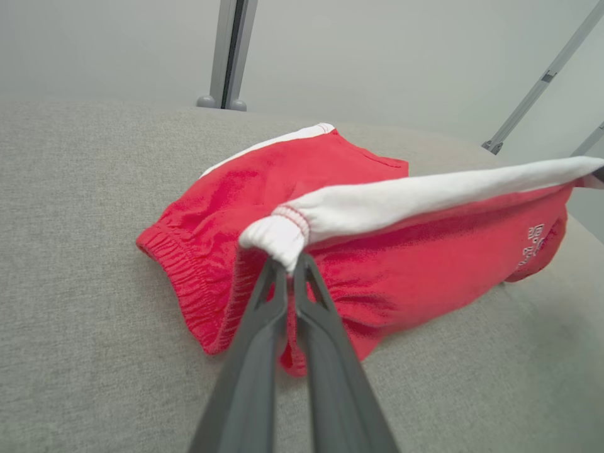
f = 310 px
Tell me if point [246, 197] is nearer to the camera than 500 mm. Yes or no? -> Yes
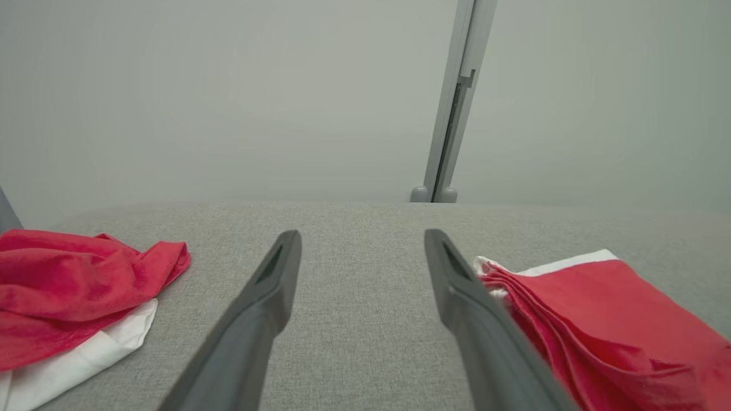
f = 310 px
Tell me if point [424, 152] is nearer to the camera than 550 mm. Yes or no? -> No
